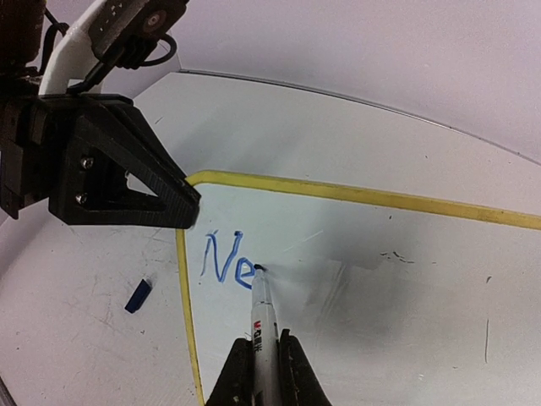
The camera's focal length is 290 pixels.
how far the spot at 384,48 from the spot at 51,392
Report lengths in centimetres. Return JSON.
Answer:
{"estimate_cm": 71.9}
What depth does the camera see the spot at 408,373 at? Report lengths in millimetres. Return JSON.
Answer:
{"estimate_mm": 131}
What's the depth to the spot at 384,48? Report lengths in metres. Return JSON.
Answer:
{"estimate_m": 0.441}
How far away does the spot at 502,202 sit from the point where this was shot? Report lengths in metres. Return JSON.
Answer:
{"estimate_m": 0.326}
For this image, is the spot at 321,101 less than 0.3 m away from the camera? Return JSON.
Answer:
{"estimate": false}
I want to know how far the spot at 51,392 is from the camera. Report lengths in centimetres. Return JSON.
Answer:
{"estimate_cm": 23.2}
